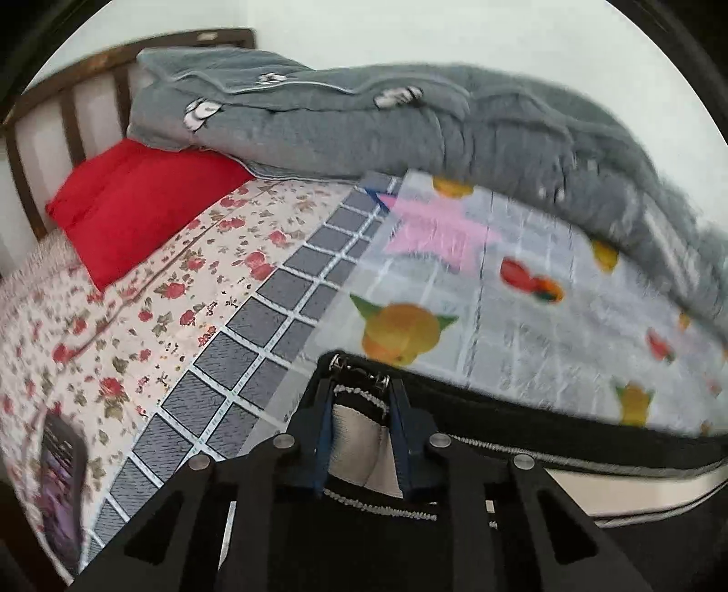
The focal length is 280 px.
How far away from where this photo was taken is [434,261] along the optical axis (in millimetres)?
257

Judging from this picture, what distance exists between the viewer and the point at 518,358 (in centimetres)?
18.9

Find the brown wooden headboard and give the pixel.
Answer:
(68, 114)

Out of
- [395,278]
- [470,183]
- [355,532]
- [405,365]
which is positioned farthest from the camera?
[470,183]

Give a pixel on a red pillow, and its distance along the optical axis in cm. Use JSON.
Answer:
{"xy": [136, 205], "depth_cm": 26.2}

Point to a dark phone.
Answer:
[62, 491]

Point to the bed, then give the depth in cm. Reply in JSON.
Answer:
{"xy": [136, 318], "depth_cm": 19.5}

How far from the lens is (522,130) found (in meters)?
0.278

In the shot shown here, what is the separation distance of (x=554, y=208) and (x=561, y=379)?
25.6 cm

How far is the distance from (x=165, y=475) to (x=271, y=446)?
4.64 inches

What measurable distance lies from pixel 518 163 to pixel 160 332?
1.486ft

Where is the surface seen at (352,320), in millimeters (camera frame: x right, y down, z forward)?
(-5, 4, 206)

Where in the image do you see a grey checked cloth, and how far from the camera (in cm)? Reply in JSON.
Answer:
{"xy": [255, 355], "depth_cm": 18.3}

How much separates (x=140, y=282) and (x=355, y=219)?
0.802 feet

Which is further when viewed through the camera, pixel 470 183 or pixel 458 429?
pixel 470 183

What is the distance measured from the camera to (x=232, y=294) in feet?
0.724

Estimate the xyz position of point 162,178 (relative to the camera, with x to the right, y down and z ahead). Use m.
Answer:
(-0.286, -0.198, 0.295)

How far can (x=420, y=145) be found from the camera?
1.059ft

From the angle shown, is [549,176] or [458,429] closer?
[458,429]

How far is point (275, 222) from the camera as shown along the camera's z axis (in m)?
0.294

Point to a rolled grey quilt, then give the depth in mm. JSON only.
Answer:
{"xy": [409, 122], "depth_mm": 310}

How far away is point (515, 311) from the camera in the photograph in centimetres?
22.3

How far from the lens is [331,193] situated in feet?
1.096
